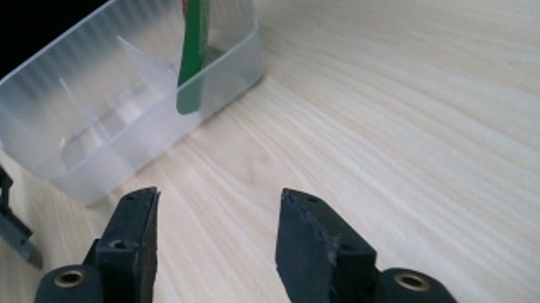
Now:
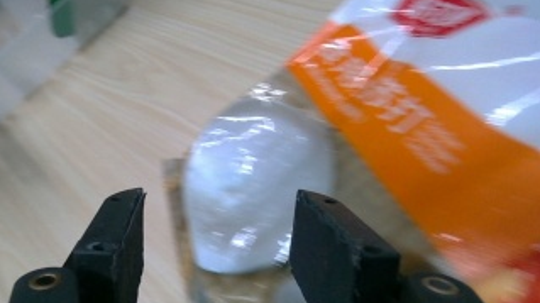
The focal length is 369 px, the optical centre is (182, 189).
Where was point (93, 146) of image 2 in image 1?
[205, 269]
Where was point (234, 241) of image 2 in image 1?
out of view
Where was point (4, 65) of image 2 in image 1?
[120, 143]
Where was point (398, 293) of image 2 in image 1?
on the gripper
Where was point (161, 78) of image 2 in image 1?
hidden
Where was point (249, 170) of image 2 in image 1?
out of view
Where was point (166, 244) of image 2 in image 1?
out of view
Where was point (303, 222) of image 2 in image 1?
on the gripper
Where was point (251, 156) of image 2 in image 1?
out of view
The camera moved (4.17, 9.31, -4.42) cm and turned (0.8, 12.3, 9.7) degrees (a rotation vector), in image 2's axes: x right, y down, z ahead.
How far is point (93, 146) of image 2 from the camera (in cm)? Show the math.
Match in image 1: (205, 269)
Lens distortion: small
Without the rotation = (205, 269) rotated by (-0.8, -12.3, -9.7) degrees = (139, 277)
Shift in y = 277 - 146 = 131 px
Pixels from centre = 277 - 189 = 88 px
Depth = (focal length × move down - pixels from centre × move ahead) / shift = (369 × 9.31 - 88 × (-4.42)) / 131 = (3435.39 - (-388.96)) / 131 = 3824.35 / 131 = 29.2 cm
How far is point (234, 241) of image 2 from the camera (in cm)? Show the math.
Match in image 1: out of view, so can't triangulate
Depth ≈ 16.0 cm
